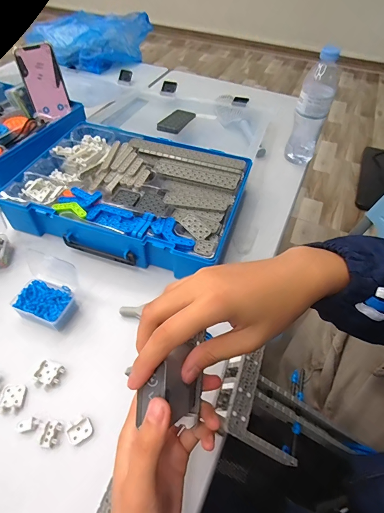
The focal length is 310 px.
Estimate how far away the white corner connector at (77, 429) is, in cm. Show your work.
Endpoints: (67, 439), (92, 423)
True size ≈ 3.3 cm
Size in the image = √((92 - 67)² + (439 - 423)²) = 30 px
Depth = focal length · true size / size in the image = 310 · 3.3 / 30 = 34.1 cm
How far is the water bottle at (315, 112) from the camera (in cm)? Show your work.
Endpoints: (332, 45), (293, 163)
True size ≈ 25.0 cm
Size in the image = √((332 - 293)² + (163 - 45)²) = 124 px
Depth = focal length · true size / size in the image = 310 · 25.0 / 124 = 62.5 cm
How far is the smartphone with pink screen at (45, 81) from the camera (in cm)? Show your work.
Endpoints: (30, 45), (57, 119)
True size ≈ 16.8 cm
Size in the image = √((57 - 30)² + (119 - 45)²) = 79 px
Depth = focal length · true size / size in the image = 310 · 16.8 / 79 = 65.9 cm
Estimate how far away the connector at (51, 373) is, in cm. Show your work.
Endpoints: (58, 363), (44, 387)
True size ≈ 3.5 cm
Size in the image = √((58 - 44)² + (387 - 363)²) = 28 px
Depth = focal length · true size / size in the image = 310 · 3.5 / 28 = 38.8 cm
